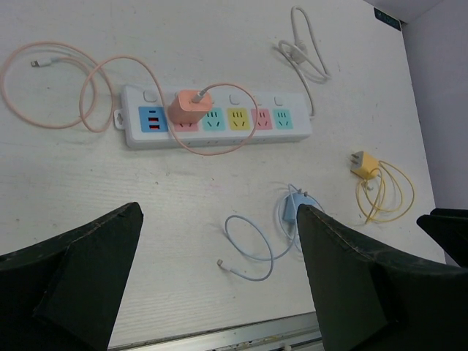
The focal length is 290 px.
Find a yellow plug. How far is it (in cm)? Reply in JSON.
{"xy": [364, 164], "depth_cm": 54.0}
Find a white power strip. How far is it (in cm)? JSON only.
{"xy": [285, 122], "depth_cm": 46.3}
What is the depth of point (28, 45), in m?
0.338
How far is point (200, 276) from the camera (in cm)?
37.8
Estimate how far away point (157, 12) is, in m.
0.431
